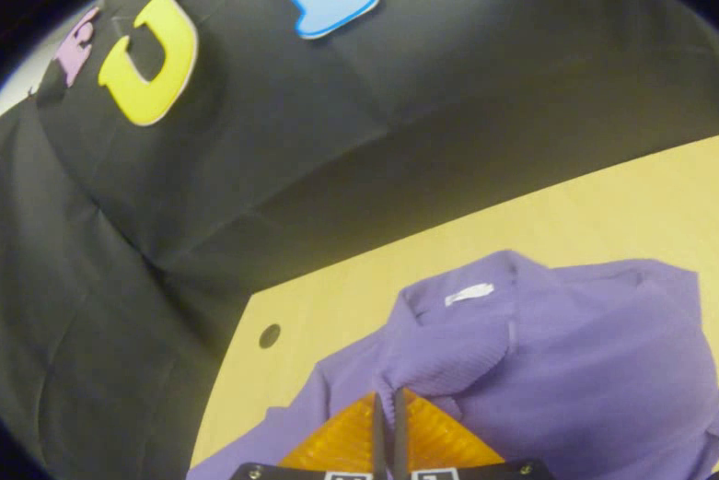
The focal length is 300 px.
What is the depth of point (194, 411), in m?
0.85
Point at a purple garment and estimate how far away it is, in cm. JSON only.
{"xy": [589, 387], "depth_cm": 17.2}
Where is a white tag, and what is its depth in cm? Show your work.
Pixel: (469, 293)
Opposite edges: (444, 300), (494, 286)
Size in pixels = √((494 − 444)² + (300 − 286)²) = 52 px
Real size ≈ 6.1 cm
Distance = focal length × real size ÷ size in pixels = 300 × 6.1 ÷ 52 = 35.2 cm
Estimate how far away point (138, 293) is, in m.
0.65
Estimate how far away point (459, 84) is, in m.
0.29
